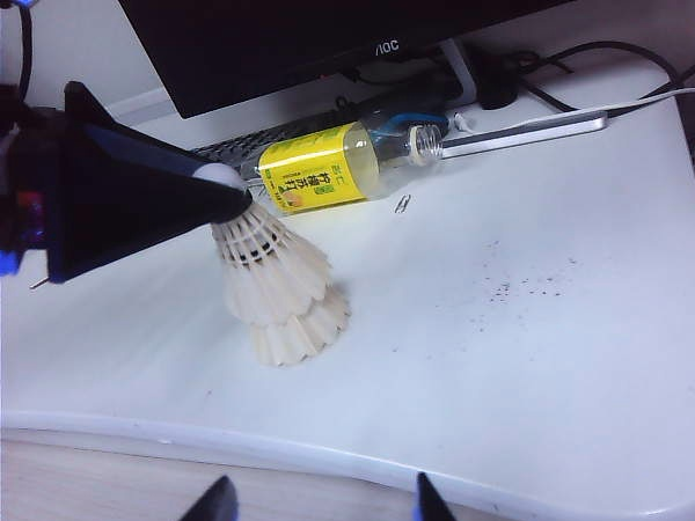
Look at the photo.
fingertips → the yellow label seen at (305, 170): 14.3 inches
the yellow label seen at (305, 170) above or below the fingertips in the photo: above
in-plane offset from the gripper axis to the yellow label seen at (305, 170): left 2.3 inches / down 2.8 inches
